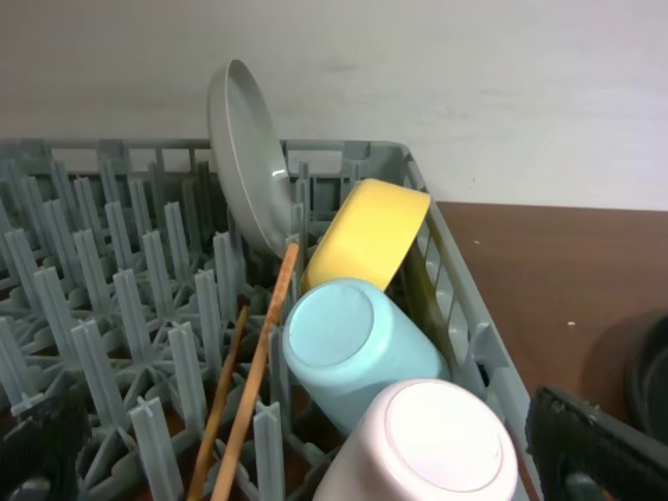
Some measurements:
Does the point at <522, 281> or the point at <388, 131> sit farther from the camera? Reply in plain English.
The more distant is the point at <388, 131>.

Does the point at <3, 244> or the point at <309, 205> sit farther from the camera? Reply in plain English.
The more distant is the point at <309, 205>.

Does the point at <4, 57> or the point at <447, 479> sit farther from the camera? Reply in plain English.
The more distant is the point at <4, 57>.

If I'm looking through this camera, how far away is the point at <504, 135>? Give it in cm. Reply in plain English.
Its depth is about 58.0 cm.

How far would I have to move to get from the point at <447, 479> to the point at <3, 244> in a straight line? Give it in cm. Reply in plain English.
Roughly 44.9 cm in a straight line.

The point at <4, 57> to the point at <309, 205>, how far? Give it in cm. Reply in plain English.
Around 45.5 cm, point to point.

